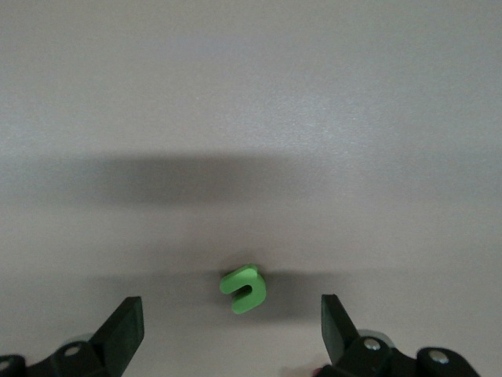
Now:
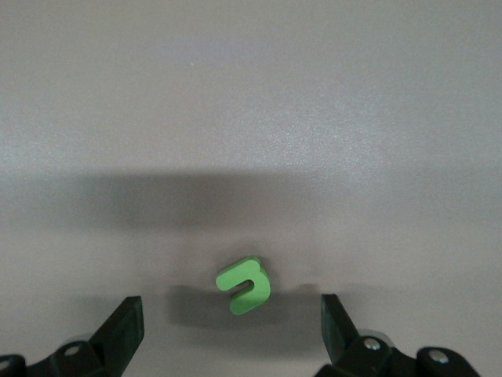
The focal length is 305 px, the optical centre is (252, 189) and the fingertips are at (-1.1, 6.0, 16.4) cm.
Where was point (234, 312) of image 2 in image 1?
[235, 312]
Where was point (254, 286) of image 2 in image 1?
[252, 290]
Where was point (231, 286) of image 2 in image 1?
[232, 290]
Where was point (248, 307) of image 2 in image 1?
[247, 307]
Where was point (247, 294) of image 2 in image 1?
[246, 297]
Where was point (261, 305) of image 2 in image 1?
[258, 305]
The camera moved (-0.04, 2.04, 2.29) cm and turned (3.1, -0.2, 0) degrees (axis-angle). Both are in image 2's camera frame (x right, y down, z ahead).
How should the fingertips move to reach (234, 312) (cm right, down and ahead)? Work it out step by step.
Same point in image 1: (235, 312)
Lens distortion: small
Corrected for the turn = (235, 312) rotated by (-3.1, 0.2, 0) degrees = (236, 332)
Disparity in y = 332 - 312 = 20 px
Pixels from centre = 332 - 189 = 143 px
Depth = (focal length * move down - pixels from centre * move ahead) / disparity = (305 * 2.04 - 143 * 2.29) / 20 = (622.2 - 327.47) / 20 = 294.73 / 20 = 14.7 cm
Right of the camera = (x - centre x) * depth / focal length = (234 - 252) * 14.7 / 305 = -0.9 cm
Down from the camera = (y - centre y) * depth / focal length = (312 - 189) * 14.7 / 305 = 5.9 cm
Offset = (right, down, depth) - fingertips = (-0.9, 5.9, 14.7) - (-1.1, 6.0, 16.4) = (0.2, -0.1, -1.7) cm
Between the fingers? yes
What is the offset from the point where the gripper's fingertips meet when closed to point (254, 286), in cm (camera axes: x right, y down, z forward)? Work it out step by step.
Same point in image 1: (252, 290)
Lens distortion: small
Corrected for the turn = (252, 290) rotated by (-3.1, 0.2, 0) degrees = (253, 309)
Disparity in y = 309 - 286 = 23 px
Pixels from centre = 309 - 189 = 120 px
Depth = (focal length * move down - pixels from centre * move ahead) / disparity = (305 * 2.04 - 120 * 2.29) / 23 = (622.2 - 274.8) / 23 = 347.4 / 23 = 15.1 cm
Right of the camera = (x - centre x) * depth / focal length = (254 - 252) * 15.1 / 305 = 0.1 cm
Down from the camera = (y - centre y) * depth / focal length = (286 - 189) * 15.1 / 305 = 4.8 cm
Offset = (right, down, depth) - fingertips = (0.1, 4.8, 15.1) - (-1.1, 6.0, 16.4) = (1.2, -1.2, -1.3) cm
Between the fingers? maybe
